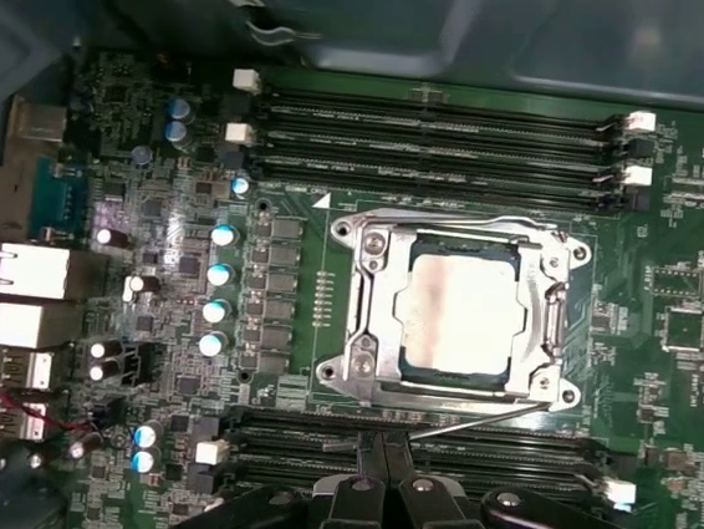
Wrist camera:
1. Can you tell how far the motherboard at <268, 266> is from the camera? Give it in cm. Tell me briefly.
19 cm.
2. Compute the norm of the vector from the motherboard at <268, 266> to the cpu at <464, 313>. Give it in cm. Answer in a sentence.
That's roughly 8 cm.
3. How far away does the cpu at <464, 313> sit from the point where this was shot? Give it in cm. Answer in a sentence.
It's about 19 cm away.
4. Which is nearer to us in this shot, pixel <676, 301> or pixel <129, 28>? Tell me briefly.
Pixel <129, 28>, it seems.
